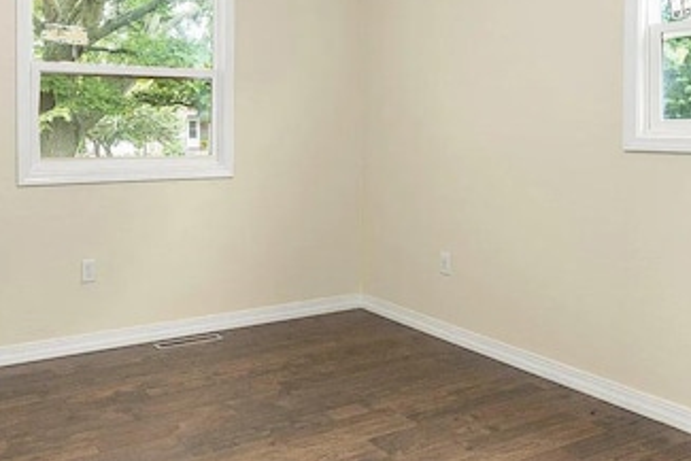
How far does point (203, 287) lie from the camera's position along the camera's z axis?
13.3 ft

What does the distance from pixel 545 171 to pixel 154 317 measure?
7.45 feet

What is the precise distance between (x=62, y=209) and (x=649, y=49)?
9.68 ft

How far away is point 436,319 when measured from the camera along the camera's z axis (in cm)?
424

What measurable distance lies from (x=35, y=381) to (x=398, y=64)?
2.80 m

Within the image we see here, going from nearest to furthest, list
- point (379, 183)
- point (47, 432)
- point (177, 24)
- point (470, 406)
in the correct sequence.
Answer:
point (47, 432) < point (470, 406) < point (177, 24) < point (379, 183)

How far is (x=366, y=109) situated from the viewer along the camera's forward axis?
4.60 m

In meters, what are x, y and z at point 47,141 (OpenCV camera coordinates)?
(-1.62, -0.48, 3.47)

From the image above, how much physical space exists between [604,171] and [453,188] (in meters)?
0.94

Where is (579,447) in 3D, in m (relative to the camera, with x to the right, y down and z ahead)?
(0.88, 0.82, 2.88)

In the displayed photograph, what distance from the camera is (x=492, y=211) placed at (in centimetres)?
384

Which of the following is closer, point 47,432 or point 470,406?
point 47,432

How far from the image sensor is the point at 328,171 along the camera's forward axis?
14.9ft

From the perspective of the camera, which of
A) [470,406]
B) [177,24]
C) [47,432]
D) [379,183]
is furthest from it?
[379,183]

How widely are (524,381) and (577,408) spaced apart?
34cm

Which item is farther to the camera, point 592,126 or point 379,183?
point 379,183

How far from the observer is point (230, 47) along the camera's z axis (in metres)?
3.97

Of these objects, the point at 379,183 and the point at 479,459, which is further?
the point at 379,183

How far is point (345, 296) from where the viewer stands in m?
4.74

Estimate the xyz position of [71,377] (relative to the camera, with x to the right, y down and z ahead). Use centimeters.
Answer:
(-135, 72, 327)

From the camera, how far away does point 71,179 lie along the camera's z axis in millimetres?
3481

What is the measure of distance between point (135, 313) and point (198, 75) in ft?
4.75

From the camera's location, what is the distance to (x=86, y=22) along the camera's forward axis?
11.5 feet
